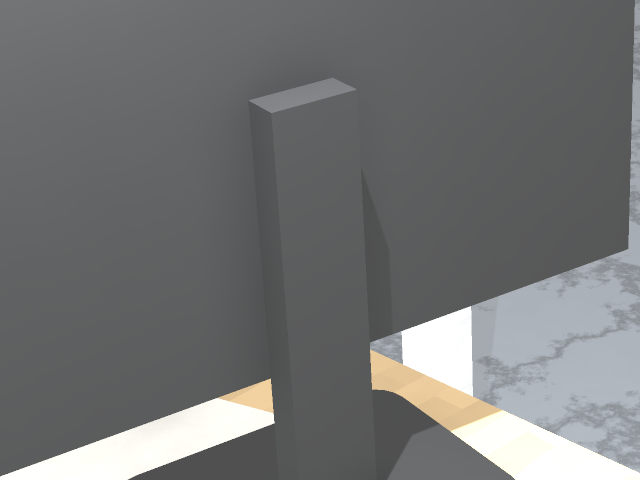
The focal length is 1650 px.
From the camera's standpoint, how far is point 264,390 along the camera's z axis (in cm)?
117.2

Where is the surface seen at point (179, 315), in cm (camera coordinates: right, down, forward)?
(-7.9, 4.3, 93.1)

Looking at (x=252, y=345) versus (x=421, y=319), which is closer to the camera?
(x=252, y=345)

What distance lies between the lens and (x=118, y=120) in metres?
0.867

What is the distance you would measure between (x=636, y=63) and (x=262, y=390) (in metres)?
3.210

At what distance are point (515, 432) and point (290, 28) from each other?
34.8 cm

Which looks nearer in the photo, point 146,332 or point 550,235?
point 146,332

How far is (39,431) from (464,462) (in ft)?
0.953

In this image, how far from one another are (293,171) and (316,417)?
160 mm

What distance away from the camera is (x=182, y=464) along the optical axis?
107.2 centimetres

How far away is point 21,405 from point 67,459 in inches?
8.52

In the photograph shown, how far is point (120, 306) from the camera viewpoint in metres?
0.907

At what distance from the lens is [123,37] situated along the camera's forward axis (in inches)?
33.52

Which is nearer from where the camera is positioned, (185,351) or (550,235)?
(185,351)

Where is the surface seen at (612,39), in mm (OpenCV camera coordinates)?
(184, -126, 1037)

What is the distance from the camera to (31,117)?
2.752ft

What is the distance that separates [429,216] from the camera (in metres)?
1.006

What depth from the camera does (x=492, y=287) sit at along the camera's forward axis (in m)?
1.055

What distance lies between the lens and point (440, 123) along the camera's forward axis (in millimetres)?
985

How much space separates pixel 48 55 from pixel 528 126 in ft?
1.081

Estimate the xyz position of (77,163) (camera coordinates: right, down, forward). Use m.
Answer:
(-0.127, -0.040, 0.862)
